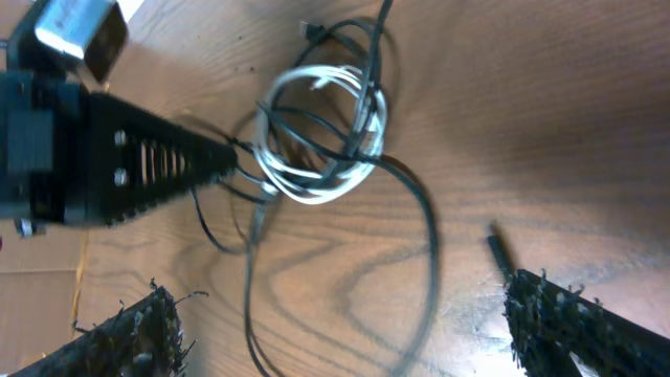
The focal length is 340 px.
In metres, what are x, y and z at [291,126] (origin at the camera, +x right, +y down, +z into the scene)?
(-0.038, -0.057, 0.318)

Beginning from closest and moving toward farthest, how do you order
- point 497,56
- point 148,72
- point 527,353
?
point 527,353
point 497,56
point 148,72

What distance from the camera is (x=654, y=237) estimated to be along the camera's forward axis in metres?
0.14

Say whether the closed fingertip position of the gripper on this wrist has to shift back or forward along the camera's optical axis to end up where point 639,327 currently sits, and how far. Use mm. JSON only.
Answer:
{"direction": "back", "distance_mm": 33}

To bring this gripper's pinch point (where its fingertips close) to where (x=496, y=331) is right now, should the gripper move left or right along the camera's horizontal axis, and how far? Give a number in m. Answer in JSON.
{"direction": "right", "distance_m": 0.087}

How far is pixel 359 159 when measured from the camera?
250mm

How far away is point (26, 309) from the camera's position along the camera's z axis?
724 mm

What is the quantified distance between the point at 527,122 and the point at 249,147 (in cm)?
26.4

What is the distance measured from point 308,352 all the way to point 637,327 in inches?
9.54

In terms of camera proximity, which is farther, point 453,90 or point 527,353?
point 453,90

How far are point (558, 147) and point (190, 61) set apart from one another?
503mm

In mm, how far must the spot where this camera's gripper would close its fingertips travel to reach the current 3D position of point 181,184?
128

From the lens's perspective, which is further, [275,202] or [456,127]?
[275,202]

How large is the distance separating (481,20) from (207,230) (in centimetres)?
34.4

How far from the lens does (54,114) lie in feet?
0.49

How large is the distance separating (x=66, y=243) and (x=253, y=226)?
2.297 ft

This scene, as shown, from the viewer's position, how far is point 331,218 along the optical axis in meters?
0.27

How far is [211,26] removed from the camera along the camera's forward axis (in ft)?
1.55

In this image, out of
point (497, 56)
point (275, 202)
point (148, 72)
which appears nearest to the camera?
point (497, 56)

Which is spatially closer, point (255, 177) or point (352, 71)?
point (352, 71)

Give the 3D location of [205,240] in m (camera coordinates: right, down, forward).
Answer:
(-0.150, 0.063, 0.403)

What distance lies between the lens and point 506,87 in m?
0.19

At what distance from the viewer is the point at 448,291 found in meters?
0.20

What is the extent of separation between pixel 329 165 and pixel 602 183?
172 mm

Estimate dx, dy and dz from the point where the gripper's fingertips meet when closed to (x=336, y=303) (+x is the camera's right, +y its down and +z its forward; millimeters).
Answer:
(4, 52, 160)

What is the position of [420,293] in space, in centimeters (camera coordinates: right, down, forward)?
(5.5, 6.6, 21.0)

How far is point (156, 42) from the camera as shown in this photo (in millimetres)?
637
